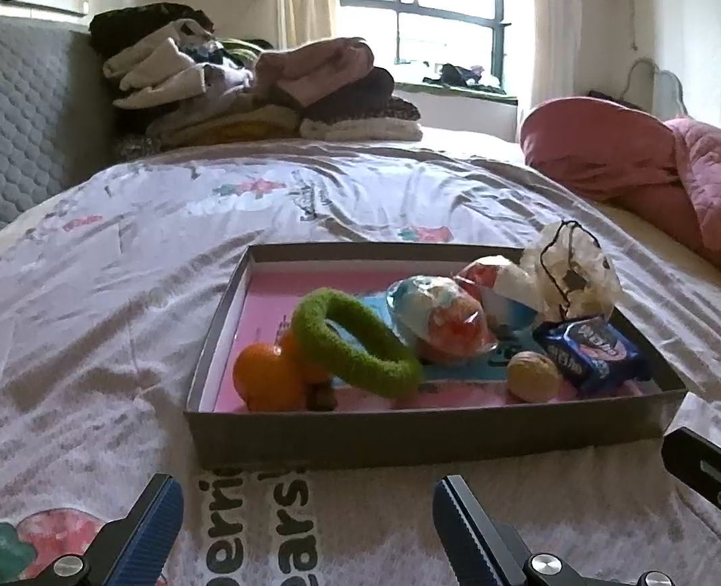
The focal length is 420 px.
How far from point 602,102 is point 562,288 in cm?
76.5

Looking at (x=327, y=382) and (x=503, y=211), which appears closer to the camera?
(x=327, y=382)

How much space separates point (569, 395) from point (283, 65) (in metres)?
1.23

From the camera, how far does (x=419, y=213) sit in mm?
557

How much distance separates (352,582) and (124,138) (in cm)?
138.9

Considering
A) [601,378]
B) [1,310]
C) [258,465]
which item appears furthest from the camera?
[1,310]

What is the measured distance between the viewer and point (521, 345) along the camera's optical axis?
289 millimetres

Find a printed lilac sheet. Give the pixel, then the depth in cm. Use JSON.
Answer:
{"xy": [50, 341], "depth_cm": 26.1}

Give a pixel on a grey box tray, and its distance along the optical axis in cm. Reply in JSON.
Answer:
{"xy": [427, 438], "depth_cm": 18.6}

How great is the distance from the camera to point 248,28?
2.25 m

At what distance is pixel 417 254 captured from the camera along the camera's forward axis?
38.9 cm

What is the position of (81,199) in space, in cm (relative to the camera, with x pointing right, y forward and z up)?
(-49.5, 62.4, 19.7)

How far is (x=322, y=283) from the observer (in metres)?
0.36

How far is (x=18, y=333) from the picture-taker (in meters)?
0.27

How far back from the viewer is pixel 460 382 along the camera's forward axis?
24.5 cm

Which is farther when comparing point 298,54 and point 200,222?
point 298,54

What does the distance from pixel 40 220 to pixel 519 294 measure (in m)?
0.71

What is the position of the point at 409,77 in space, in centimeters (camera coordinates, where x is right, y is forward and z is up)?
(40.2, 283.0, 163.4)

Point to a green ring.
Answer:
(353, 342)

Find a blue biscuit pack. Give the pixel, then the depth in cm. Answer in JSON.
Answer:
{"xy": [590, 347], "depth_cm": 24.3}

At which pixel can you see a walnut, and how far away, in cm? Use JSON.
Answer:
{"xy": [532, 376], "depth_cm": 21.9}

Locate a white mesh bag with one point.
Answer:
(571,270)

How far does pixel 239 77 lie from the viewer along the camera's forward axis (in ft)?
4.13
